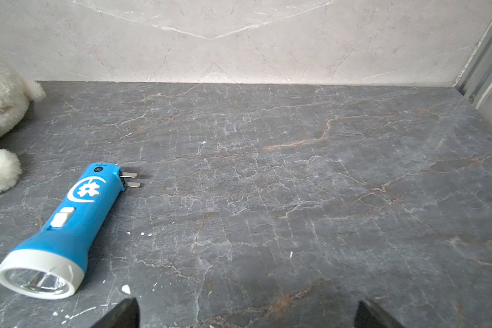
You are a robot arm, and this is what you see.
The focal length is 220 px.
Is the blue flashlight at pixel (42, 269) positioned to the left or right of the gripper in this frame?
Left
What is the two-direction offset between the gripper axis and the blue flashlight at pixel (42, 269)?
Left by 13.6 centimetres; down by 2.6 centimetres
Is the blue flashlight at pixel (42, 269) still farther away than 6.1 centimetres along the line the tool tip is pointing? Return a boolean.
False
